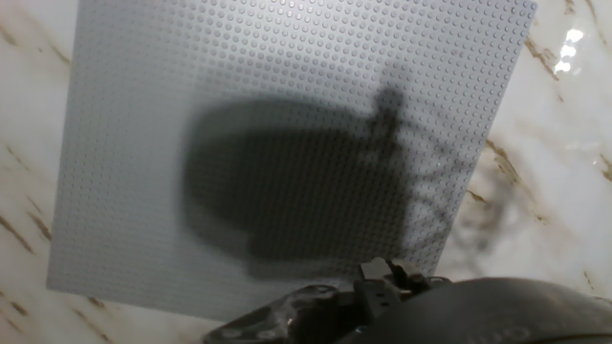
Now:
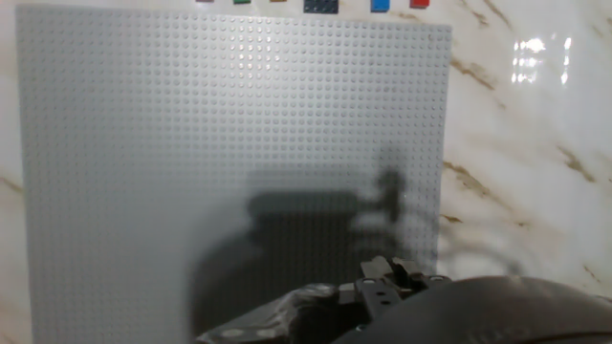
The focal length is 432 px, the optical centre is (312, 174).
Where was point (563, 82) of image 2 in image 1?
out of view
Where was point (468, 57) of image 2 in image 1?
[543, 42]
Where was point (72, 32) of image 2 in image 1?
out of view
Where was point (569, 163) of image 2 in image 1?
[605, 172]
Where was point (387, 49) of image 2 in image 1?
[467, 11]
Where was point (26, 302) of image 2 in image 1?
[53, 174]
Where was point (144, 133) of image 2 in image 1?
[202, 36]
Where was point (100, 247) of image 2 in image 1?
[136, 140]
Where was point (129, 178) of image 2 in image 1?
[178, 78]
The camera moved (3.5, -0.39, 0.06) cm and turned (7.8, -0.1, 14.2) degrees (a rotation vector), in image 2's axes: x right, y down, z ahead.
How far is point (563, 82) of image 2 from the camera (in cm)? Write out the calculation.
Match in image 1: out of view, so can't triangulate
Estimated depth ~ 43.2 cm
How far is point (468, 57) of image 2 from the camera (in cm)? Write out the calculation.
Match in image 1: (543, 42)
Lens distortion: small
With the camera's turn undone = (543, 42) rotated by (-7.8, 0.1, -14.2) degrees = (504, 53)
Disparity in x = 504 - 468 = 36 px
Pixels from centre = 504 - 312 = 192 px
Depth = (focal length * move right - pixels from centre * move ahead) / disparity = (432 * 3.5 - 192 * 0.06) / 36 = (1512 - 11.52) / 36 = 1500.48 / 36 = 41.7 cm
